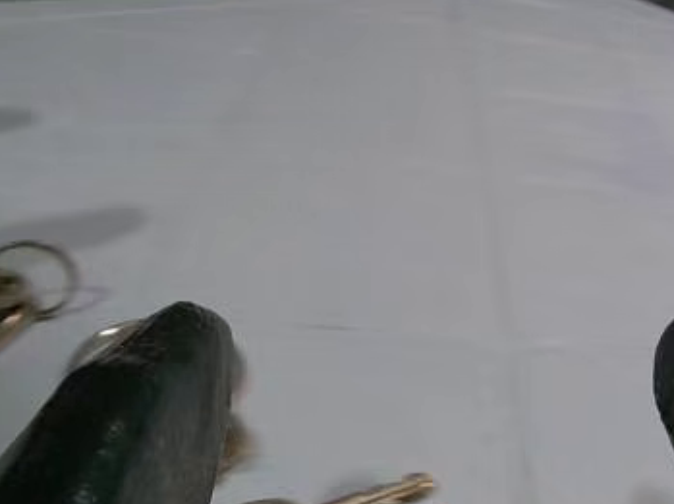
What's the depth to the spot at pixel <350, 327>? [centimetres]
23.5
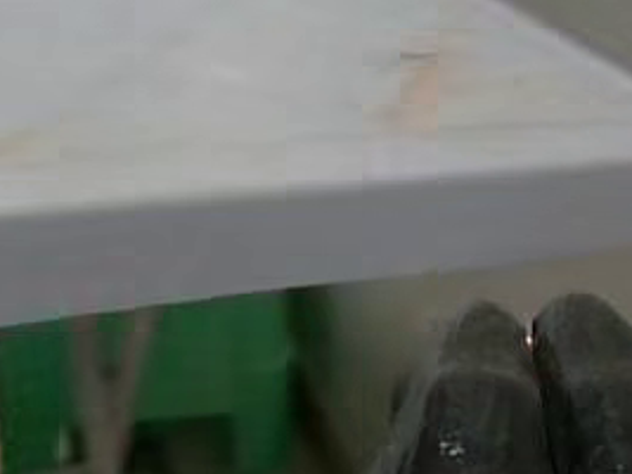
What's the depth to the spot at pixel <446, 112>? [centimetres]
35.9
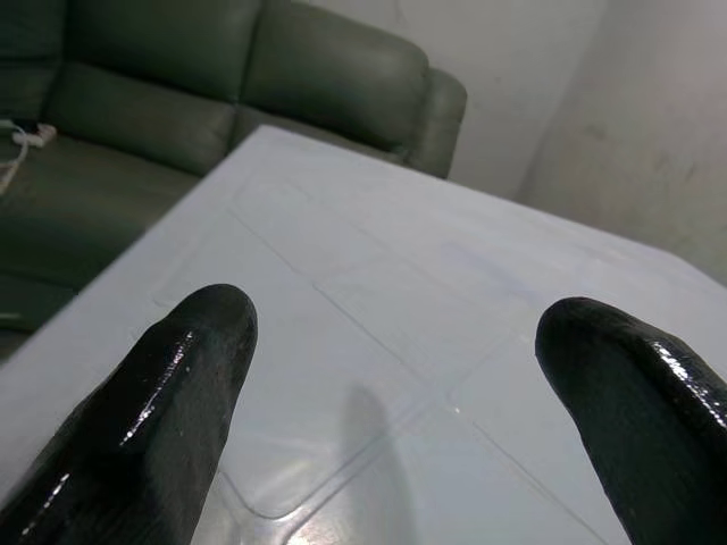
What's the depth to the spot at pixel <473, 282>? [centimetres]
39.7
